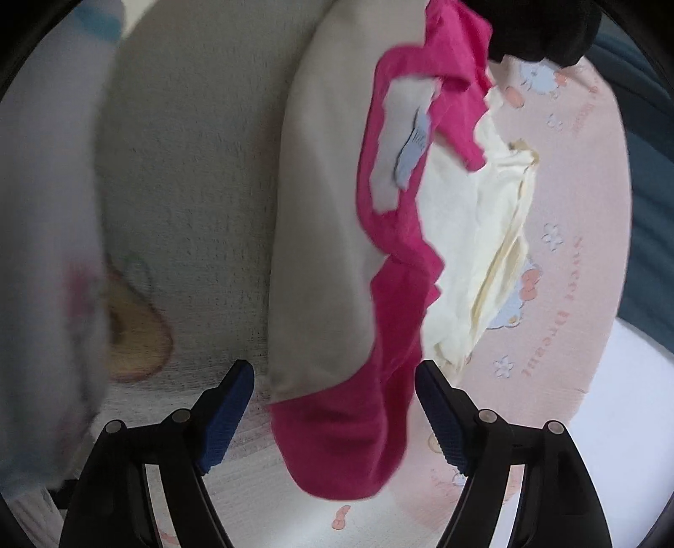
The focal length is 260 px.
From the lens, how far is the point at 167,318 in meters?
0.079

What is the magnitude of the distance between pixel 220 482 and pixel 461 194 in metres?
0.313

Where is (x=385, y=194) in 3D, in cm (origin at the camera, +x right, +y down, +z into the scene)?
(2.6, -4.8, 13.0)

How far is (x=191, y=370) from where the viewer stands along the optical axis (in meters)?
0.091

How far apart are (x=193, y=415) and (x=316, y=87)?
12.1cm

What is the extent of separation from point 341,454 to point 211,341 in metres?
0.077

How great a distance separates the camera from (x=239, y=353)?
0.355ft

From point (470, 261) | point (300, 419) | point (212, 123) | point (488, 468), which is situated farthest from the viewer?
point (470, 261)

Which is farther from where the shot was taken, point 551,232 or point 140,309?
point 551,232

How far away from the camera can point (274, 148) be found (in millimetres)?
87

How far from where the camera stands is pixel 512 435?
0.175 feet

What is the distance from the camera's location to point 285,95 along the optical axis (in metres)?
0.080

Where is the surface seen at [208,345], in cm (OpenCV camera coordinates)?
(-5.2, 2.5, 9.4)

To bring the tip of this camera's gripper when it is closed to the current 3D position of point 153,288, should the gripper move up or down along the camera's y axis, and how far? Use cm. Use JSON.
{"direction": "up", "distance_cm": 3.5}

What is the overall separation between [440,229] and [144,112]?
8.59 inches

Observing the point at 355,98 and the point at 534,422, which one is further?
the point at 534,422

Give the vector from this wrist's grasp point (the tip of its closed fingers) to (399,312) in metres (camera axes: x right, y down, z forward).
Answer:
(0.032, -0.022, 0.003)

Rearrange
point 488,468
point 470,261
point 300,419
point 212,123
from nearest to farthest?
point 488,468 < point 212,123 < point 300,419 < point 470,261

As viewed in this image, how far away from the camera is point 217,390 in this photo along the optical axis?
8.0 cm

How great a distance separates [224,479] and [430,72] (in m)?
0.293

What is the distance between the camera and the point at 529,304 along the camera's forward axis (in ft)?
1.350

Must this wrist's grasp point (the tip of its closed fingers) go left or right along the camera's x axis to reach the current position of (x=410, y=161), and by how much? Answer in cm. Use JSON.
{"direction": "right", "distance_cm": 4.2}

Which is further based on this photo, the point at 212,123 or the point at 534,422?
the point at 534,422

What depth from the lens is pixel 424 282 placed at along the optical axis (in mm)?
135

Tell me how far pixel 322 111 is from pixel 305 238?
50mm

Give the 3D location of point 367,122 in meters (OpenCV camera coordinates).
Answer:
(0.014, -0.072, 0.099)

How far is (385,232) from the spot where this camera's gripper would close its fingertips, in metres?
0.068
